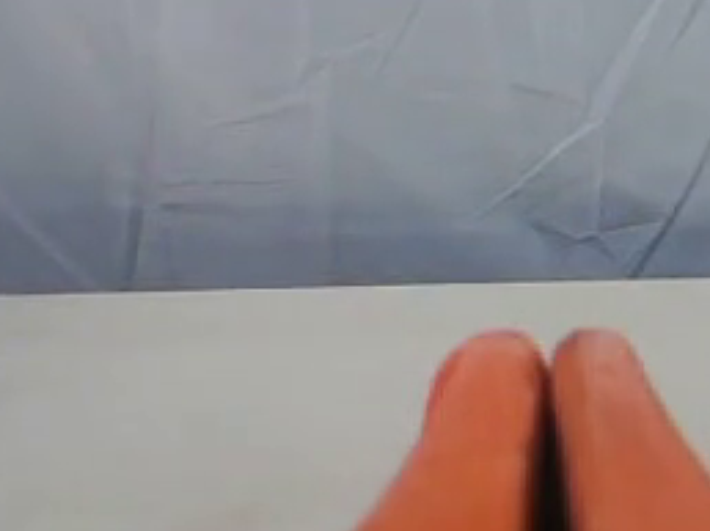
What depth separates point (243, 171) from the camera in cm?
77.0

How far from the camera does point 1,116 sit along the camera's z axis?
2.498 feet

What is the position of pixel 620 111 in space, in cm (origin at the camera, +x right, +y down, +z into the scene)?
(14.8, -8.5, 74.7)

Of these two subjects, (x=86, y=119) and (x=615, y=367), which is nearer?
(x=615, y=367)

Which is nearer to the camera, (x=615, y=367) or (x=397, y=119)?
(x=615, y=367)

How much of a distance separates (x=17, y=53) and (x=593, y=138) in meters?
0.315

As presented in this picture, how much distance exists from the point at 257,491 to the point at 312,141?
0.817ft

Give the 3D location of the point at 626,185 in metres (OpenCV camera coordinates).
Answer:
(0.155, -0.044, 0.767)

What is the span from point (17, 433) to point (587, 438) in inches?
21.44

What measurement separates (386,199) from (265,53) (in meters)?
0.108

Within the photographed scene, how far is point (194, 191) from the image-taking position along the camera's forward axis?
30.61 inches

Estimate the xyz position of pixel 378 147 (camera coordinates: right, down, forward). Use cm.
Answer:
(1.2, -6.6, 76.1)

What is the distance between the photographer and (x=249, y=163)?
2.521 ft

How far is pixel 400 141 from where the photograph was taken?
75.9cm

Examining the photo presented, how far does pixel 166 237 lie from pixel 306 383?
0.184m

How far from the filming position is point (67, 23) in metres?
0.735

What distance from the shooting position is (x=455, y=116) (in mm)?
751

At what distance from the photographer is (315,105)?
751mm

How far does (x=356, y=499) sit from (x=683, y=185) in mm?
310

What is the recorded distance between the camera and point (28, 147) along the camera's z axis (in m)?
0.769
